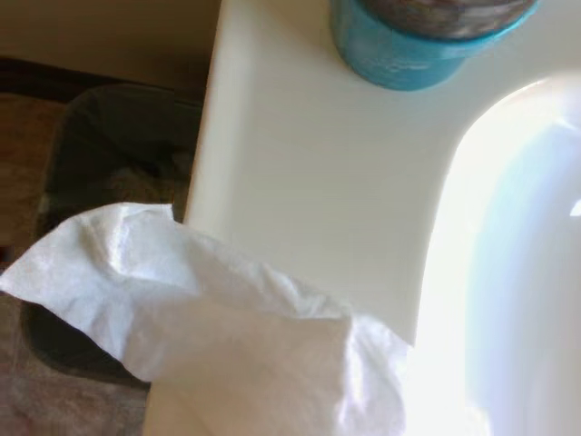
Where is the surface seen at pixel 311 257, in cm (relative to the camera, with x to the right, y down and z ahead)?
(0.6, 1.5, 23.0)

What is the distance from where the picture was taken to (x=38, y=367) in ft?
3.438

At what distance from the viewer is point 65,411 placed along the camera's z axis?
1047mm

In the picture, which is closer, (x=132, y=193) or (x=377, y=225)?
(x=377, y=225)

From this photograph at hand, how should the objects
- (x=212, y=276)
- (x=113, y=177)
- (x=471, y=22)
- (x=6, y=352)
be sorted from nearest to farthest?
(x=471, y=22), (x=212, y=276), (x=113, y=177), (x=6, y=352)

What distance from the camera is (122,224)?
19.4cm

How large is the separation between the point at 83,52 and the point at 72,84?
17.2cm

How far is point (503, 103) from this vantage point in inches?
9.53

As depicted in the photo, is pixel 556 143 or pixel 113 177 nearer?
pixel 556 143

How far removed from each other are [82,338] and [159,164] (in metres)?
0.315

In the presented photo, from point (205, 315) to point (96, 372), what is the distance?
1.713ft

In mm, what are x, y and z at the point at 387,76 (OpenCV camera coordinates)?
(36, -58, 220)

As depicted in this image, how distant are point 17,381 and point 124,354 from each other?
991 millimetres

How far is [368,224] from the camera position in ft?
0.759

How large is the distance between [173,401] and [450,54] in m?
0.162

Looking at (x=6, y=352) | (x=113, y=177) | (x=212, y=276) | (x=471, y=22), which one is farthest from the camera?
(x=6, y=352)

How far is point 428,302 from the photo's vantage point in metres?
0.238

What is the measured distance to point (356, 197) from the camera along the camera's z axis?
0.761ft

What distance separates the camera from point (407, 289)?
23.1cm

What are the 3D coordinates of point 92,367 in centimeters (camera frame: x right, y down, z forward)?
(-25.2, 17.8, 67.0)

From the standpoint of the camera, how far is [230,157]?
0.753 ft

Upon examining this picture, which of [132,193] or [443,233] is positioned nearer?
[443,233]

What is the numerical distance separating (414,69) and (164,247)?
115 mm
